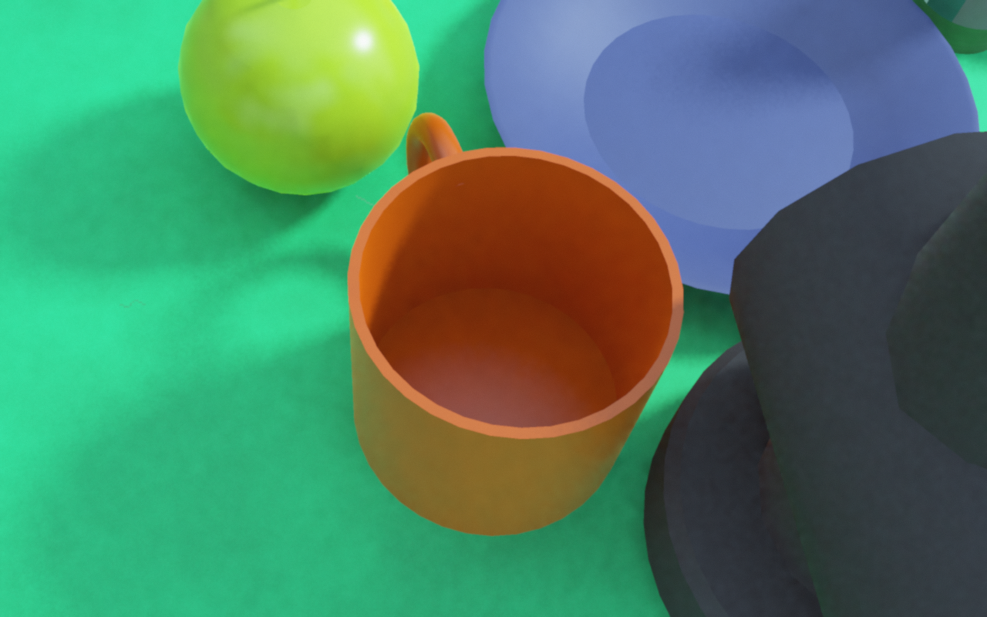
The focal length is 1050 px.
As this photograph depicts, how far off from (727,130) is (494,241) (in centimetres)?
12.8

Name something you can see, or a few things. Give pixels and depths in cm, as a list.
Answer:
- plate (721, 102): 42.5 cm

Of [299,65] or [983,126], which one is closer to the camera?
[299,65]

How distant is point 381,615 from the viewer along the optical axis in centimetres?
31.5

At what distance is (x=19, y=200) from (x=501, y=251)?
0.17 m

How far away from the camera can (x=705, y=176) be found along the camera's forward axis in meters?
0.41

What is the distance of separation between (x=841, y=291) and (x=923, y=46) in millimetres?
232

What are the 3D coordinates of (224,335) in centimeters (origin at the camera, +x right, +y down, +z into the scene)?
(-9.2, 0.9, 35.6)

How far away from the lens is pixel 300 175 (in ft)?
1.14

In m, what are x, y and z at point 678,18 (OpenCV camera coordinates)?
(0.079, -0.124, 0.446)

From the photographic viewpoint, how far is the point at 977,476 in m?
0.21

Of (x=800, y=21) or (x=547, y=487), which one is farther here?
(x=800, y=21)

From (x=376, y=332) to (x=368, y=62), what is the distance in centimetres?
8.7

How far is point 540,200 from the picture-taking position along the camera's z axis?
0.32 meters

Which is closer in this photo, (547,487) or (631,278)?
(547,487)

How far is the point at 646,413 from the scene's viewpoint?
0.36 metres

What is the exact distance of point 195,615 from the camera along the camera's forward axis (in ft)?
1.02

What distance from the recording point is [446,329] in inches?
14.21
